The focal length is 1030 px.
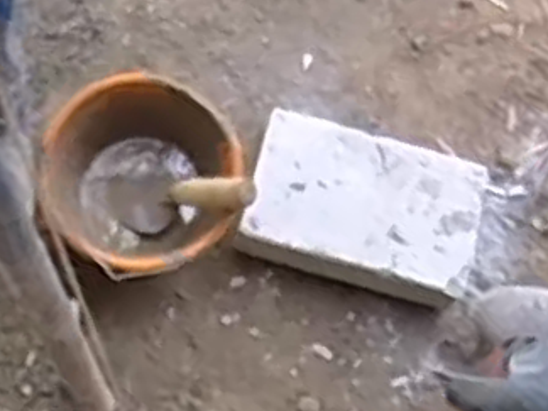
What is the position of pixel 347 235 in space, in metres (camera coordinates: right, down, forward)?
(0.099, 0.041, 1.382)

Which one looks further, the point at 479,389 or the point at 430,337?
the point at 430,337

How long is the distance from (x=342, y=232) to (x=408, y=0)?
1.442 feet

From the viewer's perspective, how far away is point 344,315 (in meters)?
1.443

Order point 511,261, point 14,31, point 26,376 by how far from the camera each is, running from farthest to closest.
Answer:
1. point 511,261
2. point 26,376
3. point 14,31

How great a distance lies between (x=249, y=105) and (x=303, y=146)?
0.148m

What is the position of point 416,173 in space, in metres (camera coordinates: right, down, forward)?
(0.198, -0.045, 1.425)

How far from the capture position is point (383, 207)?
1403mm

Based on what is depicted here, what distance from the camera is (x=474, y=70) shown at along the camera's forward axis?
5.164ft

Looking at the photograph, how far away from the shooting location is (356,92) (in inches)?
61.00

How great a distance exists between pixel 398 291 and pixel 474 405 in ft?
1.992

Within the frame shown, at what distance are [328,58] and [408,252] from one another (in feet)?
1.166

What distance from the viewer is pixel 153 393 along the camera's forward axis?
135.5cm

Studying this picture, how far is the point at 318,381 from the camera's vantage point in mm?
1395

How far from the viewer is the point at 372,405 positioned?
1.386 meters

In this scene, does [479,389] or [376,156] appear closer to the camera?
[479,389]

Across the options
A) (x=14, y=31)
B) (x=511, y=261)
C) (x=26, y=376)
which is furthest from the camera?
(x=511, y=261)

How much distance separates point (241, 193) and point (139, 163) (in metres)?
0.232

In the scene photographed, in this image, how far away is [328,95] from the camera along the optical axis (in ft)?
5.075

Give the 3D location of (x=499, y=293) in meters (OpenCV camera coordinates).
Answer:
(0.304, 0.118, 1.391)

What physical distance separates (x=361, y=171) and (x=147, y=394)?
41.4cm

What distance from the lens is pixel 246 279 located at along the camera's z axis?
4.712 ft

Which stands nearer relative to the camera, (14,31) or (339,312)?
(14,31)
